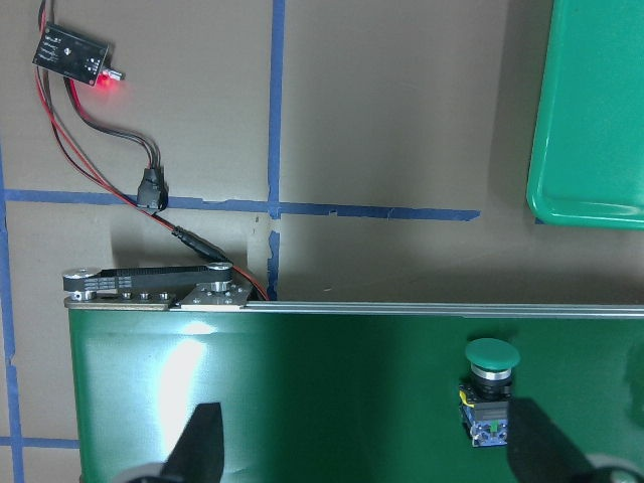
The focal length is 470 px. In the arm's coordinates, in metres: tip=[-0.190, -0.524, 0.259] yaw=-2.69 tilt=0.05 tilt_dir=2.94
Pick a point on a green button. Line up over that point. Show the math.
Green button: at (493, 354)
Spot straight below the gripper: (329, 264)
Error right in the image ~ 0.119 m
Error up in the image ~ -0.055 m
Image right, in the arm's axes = (cos(yaw), sin(yaw)) = (cos(-2.69), sin(-2.69)) = (-0.900, -0.436)
Image up, in the arm's axes = (-sin(yaw), cos(yaw)) = (0.436, -0.900)
Move = error right * image right + error up * image up = 0.119 * (-0.900, -0.436) + (-0.055) * (0.436, -0.900) = (-0.131, -0.002) m
New position = tip + move = (-0.190, -0.524) + (-0.131, -0.002) = (-0.321, -0.526) m
Length of the move = sqrt((-0.131)**2 + (-0.002)**2) = 0.131 m
Lined up already (within 0.02 m)? 0.131 >= 0.02, so no
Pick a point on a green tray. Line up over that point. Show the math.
Green tray: at (587, 170)
Spot straight below the gripper: (329, 264)
Error right in the image ~ 0.232 m
Error up in the image ~ 0.080 m
Image right, in the arm's axes = (cos(yaw), sin(yaw)) = (cos(-2.69), sin(-2.69)) = (-0.900, -0.436)
Image up, in the arm's axes = (-sin(yaw), cos(yaw)) = (0.436, -0.900)
Move = error right * image right + error up * image up = 0.232 * (-0.900, -0.436) + 0.080 * (0.436, -0.900) = (-0.174, -0.173) m
New position = tip + move = (-0.190, -0.524) + (-0.174, -0.173) = (-0.364, -0.697) m
Length of the move = sqrt((-0.174)**2 + (-0.173)**2) = 0.245 m
Lined up already (within 0.02 m)? 0.245 >= 0.02, so no
